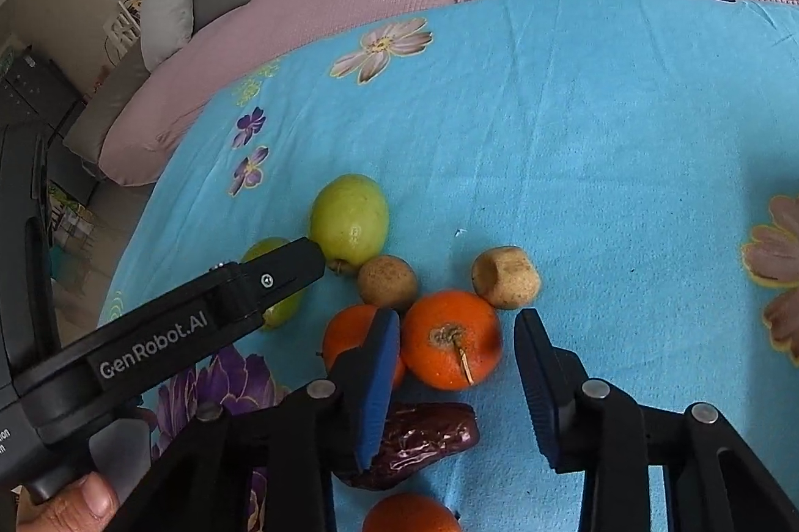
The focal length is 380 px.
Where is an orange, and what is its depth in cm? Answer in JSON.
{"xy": [449, 331], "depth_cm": 11.7}
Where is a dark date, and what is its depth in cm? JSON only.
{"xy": [425, 433], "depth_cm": 10.8}
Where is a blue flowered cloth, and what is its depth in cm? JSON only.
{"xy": [650, 140], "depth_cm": 15.1}
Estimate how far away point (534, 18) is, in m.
0.223
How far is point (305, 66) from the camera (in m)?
0.306
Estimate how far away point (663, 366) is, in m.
0.106
